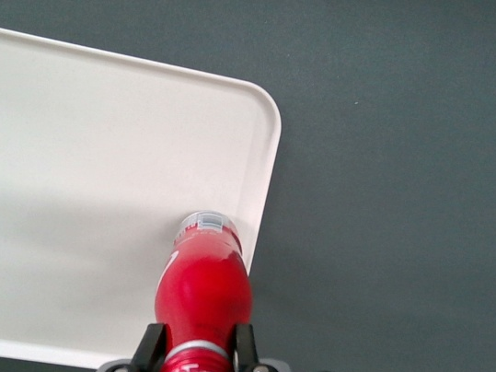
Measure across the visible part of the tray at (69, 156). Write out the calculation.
Real size ≈ 26.3 cm
Opposite edges: (36, 360), (104, 52)
Size in the image = √((104 - 36)² + (360 - 52)²) = 315 px
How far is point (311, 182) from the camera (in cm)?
28.8
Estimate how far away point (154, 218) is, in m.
0.287
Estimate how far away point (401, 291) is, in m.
0.317
